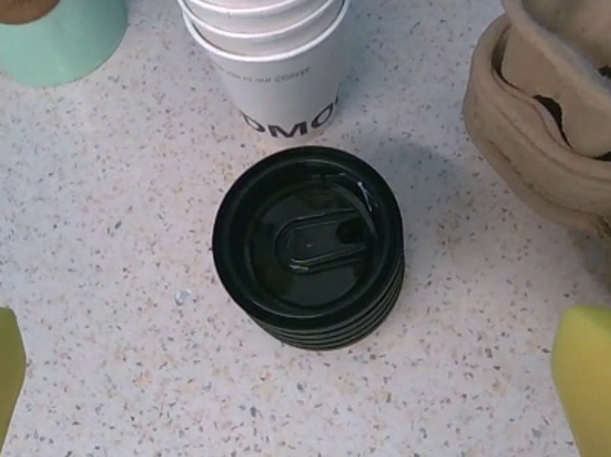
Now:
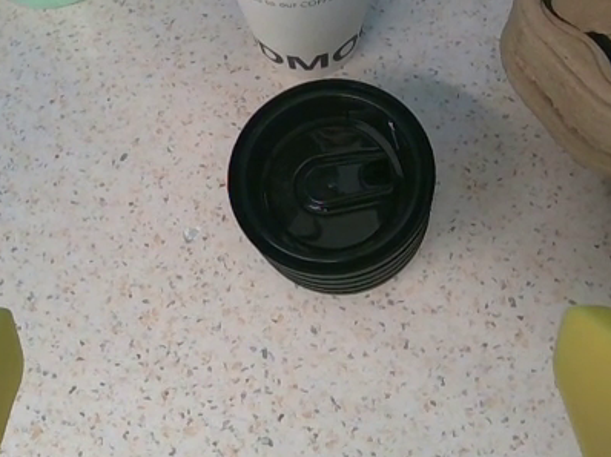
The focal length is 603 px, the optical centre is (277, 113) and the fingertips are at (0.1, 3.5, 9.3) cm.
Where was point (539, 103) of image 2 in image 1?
[499, 162]
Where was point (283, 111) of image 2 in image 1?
[262, 177]
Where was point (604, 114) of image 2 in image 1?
[553, 170]
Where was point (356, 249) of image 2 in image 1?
[335, 304]
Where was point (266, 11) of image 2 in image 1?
[245, 86]
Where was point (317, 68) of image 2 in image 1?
[296, 135]
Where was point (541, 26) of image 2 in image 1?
[493, 92]
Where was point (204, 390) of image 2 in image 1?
[196, 450]
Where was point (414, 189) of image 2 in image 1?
[384, 246]
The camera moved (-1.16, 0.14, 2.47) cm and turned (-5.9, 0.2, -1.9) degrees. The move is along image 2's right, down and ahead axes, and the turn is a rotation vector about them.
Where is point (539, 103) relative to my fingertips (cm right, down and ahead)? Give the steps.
In image 1: (499, 162)
Lens distortion: small
Corrected for the turn = (499, 162) rotated by (5.9, -0.2, 1.9) degrees = (495, 107)
Shift in x = 495 - 539 = -44 px
Pixels from centre = 495 - 277 = 218 px
Depth = (focal length * move right - pixels from centre * move ahead) / shift = (603 * (-1.16) - 218 * 2.47) / (-44) = (-699.48 - 538.46) / (-44) = -1237.94 / (-44) = 28.1 cm
Right of the camera ~ 12.4 cm
Down from the camera ~ -0.5 cm
Offset = (right, down, depth) - fingertips = (12.4, -0.5, 28.1) - (0.1, 3.5, 9.3) = (12.3, -4.0, 18.8) cm
Is that point where the fingertips would close? no
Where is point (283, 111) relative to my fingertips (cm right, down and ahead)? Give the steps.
In image 1: (262, 177)
Lens distortion: small
Corrected for the turn = (262, 177) rotated by (5.9, -0.2, 1.9) degrees = (259, 114)
Shift in x = 259 - 283 = -24 px
Pixels from centre = 259 - 277 = -18 px
Depth = (focal length * move right - pixels from centre * move ahead) / shift = (603 * (-1.16) - (-18) * 2.47) / (-24) = (-699.48 - (-44.46)) / (-24) = -655.02 / (-24) = 27.3 cm
Right of the camera = (x - centre x) * depth / focal length = (283 - 277) * 27.3 / 603 = 0.3 cm
Down from the camera = (y - centre y) * depth / focal length = (111 - 113) * 27.3 / 603 = -0.1 cm
Offset = (right, down, depth) - fingertips = (0.3, -0.1, 27.3) - (0.1, 3.5, 9.3) = (0.2, -3.6, 18.0) cm
Is that point where the fingertips would close? no
